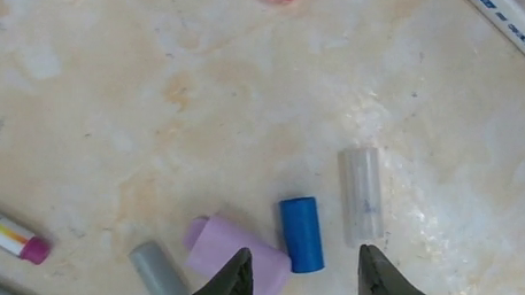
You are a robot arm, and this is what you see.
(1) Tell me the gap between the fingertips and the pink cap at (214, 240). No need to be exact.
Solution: 6 centimetres
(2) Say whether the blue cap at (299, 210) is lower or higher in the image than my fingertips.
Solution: higher
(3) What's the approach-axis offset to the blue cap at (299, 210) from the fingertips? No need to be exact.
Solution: 5 centimetres
